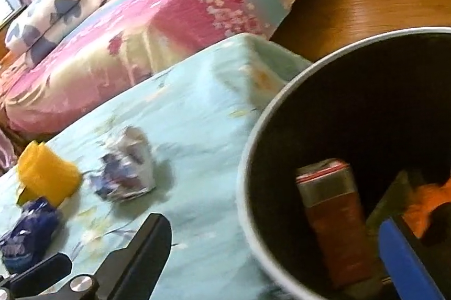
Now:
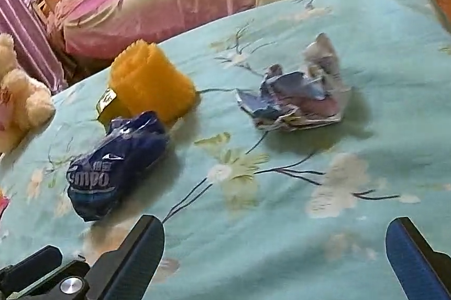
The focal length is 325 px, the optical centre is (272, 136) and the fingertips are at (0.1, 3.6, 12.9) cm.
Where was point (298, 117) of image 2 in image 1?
[120, 192]
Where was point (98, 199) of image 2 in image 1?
[21, 264]
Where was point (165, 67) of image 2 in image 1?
[52, 160]
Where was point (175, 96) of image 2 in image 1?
[62, 181]
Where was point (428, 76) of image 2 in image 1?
[214, 142]
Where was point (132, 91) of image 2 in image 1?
[32, 181]
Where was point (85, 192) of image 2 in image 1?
[11, 259]
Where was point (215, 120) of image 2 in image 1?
[89, 196]
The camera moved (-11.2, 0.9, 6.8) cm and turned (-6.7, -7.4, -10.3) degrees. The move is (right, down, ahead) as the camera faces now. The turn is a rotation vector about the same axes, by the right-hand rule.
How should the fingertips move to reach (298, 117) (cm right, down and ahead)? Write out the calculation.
Match in image 1: (120, 192)
Lens distortion: too large to triangulate
Depth by eye ~ 19.9 cm
Right of the camera = (x - centre x) * depth / focal length = (298 - 272) * 19.9 / 325 = 1.6 cm
Down from the camera = (y - centre y) * depth / focal length = (117 - 136) * 19.9 / 325 = -1.2 cm
Offset = (right, down, depth) - fingertips = (1.6, -1.2, 19.9) - (0.1, 3.6, 12.9) = (1.5, -4.8, 7.0) cm
Between the fingers? no
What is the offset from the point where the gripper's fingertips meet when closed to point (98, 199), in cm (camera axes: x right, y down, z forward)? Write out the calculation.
Match in image 1: (21, 264)
Lens distortion: too large to triangulate
Depth by eye ~ 21.7 cm
Right of the camera ~ -13.1 cm
Down from the camera ~ 4.8 cm
Offset = (right, down, depth) - fingertips = (-13.1, 4.8, 21.7) - (0.1, 3.6, 12.9) = (-13.2, 1.2, 8.8) cm
Between the fingers? no
